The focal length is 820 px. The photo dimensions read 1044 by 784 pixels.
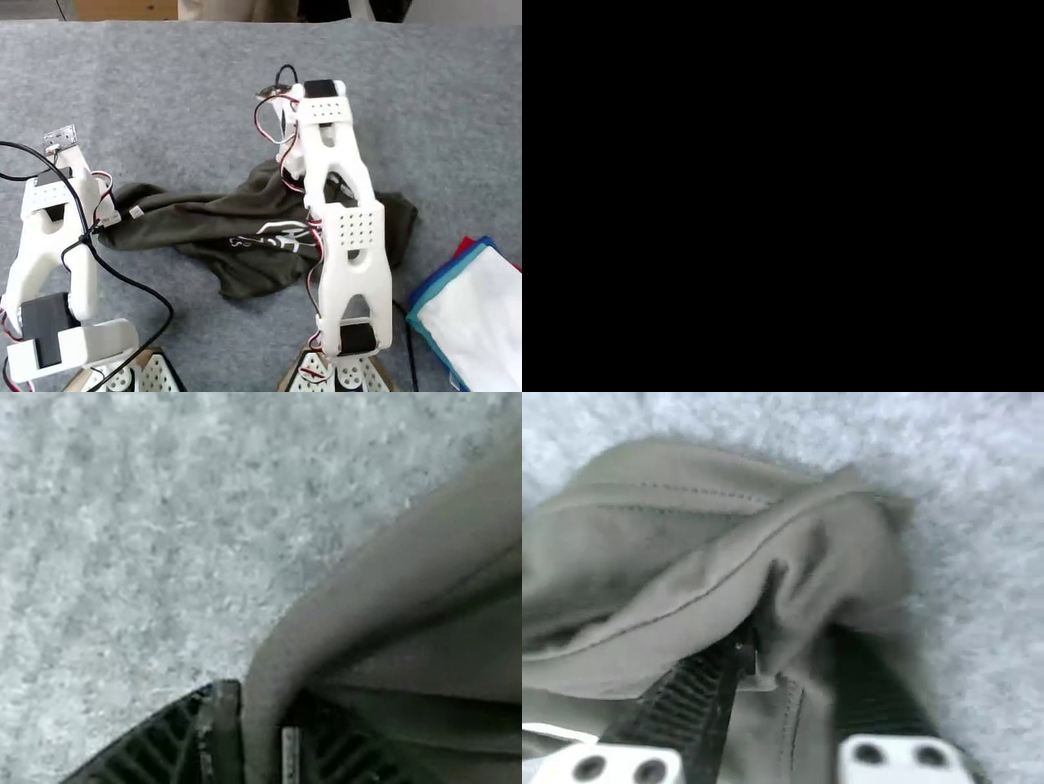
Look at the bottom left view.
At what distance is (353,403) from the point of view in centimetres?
12.6

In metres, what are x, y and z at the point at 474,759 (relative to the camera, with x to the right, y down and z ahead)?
(0.036, 0.029, 0.139)

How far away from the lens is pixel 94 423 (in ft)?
0.420

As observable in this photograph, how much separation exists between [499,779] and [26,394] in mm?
99

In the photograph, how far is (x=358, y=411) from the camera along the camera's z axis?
0.127m

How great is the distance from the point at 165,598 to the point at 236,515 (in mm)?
19

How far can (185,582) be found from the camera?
13.7cm

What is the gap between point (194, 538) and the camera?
13.5 cm

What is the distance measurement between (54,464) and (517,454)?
0.071m

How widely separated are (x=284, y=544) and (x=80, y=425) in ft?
0.122

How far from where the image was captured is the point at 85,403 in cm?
12.7

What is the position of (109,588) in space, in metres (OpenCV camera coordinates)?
(-0.025, 0.000, 0.138)

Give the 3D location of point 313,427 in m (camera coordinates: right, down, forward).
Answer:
(0.008, -0.025, 0.128)

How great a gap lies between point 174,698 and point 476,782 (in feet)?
0.175

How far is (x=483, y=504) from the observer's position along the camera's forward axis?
0.119m

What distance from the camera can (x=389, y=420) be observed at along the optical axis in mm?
127

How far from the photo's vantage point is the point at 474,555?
12.0cm
